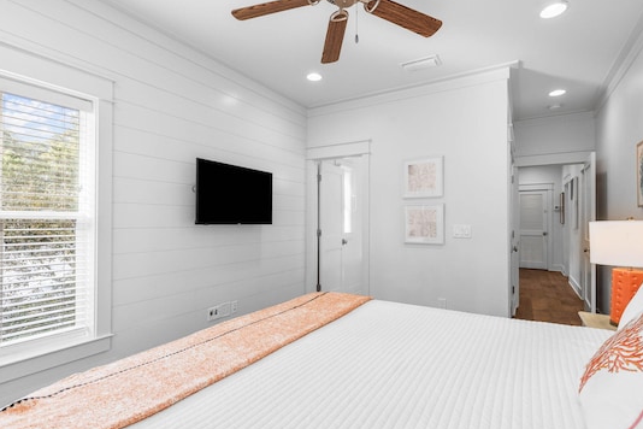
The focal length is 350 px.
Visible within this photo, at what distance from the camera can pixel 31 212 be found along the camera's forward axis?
6.68 ft

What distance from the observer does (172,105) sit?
2.82 metres

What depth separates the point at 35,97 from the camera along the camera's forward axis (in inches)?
81.0

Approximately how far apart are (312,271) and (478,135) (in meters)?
2.39

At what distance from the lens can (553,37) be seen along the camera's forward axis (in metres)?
2.80

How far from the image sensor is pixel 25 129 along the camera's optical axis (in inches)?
80.0

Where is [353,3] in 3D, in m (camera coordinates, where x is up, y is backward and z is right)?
(1.08, -1.83, 0.16)

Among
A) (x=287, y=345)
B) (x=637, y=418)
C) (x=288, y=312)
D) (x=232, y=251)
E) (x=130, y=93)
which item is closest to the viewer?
(x=637, y=418)

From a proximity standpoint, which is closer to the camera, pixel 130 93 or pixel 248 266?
pixel 130 93

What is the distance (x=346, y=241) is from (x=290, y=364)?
372cm

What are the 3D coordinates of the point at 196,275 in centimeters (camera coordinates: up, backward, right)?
(-52, -299, -106)

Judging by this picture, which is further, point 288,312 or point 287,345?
point 288,312

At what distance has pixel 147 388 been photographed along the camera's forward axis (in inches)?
43.8

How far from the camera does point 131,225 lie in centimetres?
251

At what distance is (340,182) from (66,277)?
3.46m

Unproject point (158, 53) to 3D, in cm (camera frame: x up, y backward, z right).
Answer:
(123, -271, -125)

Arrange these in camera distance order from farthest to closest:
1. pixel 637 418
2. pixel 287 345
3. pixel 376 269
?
pixel 376 269 > pixel 287 345 > pixel 637 418

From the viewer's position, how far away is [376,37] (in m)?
2.84

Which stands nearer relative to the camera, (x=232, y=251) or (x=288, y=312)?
(x=288, y=312)

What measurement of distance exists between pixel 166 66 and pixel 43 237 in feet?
5.00

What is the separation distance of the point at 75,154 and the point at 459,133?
3258 millimetres

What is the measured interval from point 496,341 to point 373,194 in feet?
8.31

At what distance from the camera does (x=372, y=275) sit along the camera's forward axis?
3972mm
